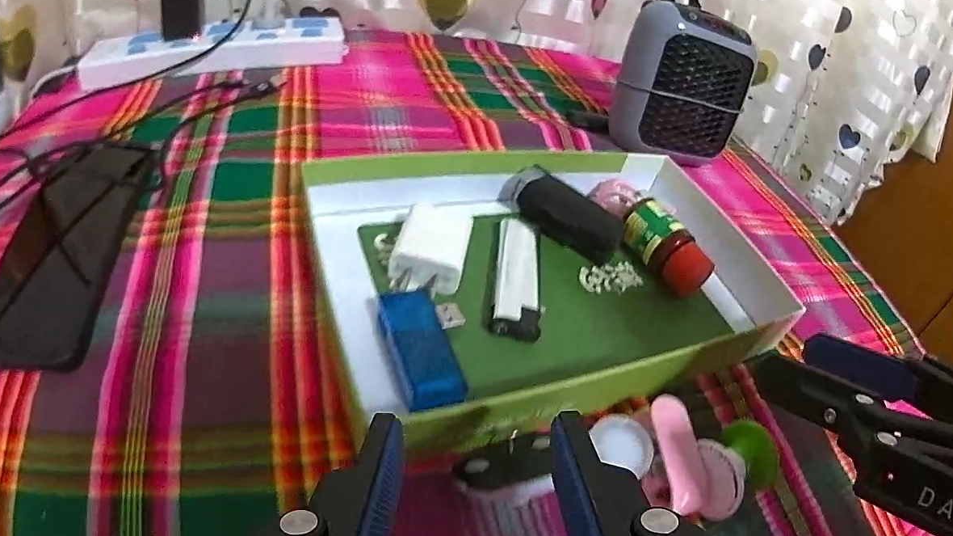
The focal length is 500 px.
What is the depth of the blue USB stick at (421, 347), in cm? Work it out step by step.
Physical size ≈ 2.4 cm
Opposite edges: (391, 359), (448, 338)
Apparent size = √((448 − 391)² + (359 − 338)²) = 61 px
Depth = focal length × physical size ÷ apparent size = 500 × 2.4 ÷ 61 = 19.7 cm
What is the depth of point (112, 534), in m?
0.124
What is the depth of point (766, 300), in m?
0.255
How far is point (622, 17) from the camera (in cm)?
54.1
